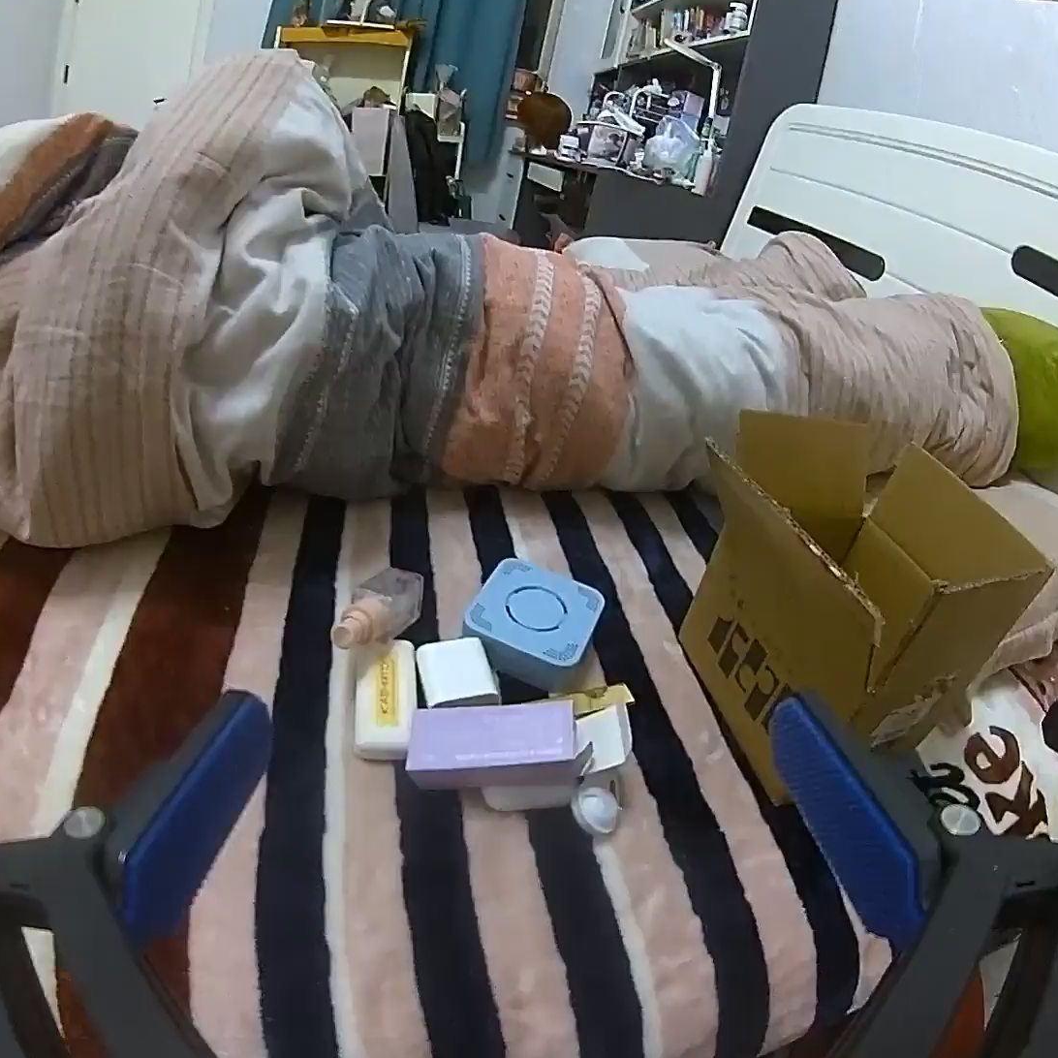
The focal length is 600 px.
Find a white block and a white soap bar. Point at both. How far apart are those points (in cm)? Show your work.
White block: at (457, 671), depth ≈ 34.5 cm
White soap bar: at (385, 712), depth ≈ 31.8 cm
Difference across the image ≈ 4.3 cm
Depth difference = 34.5 - 31.8 = 2.7 cm
Distance = sqrt(difference across the image^2 + depth difference^2) = sqrt(4.3^2 + 2.7^2) = 5.1 cm
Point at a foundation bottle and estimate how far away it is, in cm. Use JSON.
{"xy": [379, 606], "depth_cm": 34.9}
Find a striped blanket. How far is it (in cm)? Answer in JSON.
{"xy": [41, 640], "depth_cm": 29.4}
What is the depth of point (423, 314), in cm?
43.1
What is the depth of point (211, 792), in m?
0.080
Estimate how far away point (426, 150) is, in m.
1.815
